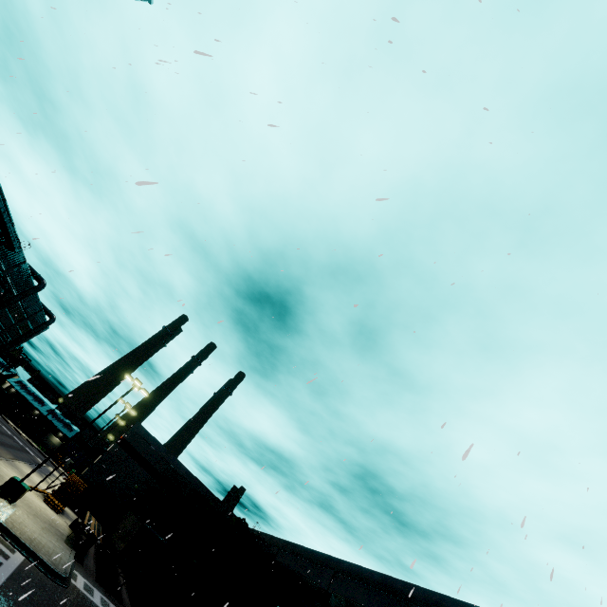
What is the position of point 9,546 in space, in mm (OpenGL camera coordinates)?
(-14523, -12036, -15016)

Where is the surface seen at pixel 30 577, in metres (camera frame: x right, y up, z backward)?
(-12.59, -12.64, -14.02)

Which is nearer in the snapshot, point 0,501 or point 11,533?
point 11,533

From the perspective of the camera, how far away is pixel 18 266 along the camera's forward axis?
4088cm

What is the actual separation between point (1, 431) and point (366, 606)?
61.0 m

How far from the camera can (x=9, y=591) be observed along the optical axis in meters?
11.6

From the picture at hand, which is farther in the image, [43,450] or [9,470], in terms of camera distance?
[43,450]

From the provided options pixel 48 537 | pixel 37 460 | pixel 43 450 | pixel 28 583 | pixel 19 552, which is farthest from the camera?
pixel 43 450

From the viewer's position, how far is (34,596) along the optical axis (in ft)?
42.1

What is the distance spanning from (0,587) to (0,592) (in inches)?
14.6

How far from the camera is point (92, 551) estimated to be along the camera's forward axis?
28.2 meters

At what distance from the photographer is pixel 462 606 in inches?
703

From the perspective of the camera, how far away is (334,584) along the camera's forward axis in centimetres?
2584

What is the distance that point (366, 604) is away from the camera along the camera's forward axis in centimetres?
2244

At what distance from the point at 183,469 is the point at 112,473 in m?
8.68

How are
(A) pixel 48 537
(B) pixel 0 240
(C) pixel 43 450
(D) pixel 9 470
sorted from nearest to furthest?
(A) pixel 48 537
(D) pixel 9 470
(B) pixel 0 240
(C) pixel 43 450

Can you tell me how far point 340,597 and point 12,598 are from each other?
2312cm

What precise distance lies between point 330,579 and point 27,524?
23215 millimetres

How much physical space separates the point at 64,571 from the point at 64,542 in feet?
21.9

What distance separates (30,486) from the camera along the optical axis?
28.6m

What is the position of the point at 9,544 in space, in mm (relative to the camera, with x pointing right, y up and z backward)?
(-14661, -12017, -15109)

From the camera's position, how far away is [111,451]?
39688 mm

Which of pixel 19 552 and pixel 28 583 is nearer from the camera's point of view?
pixel 28 583
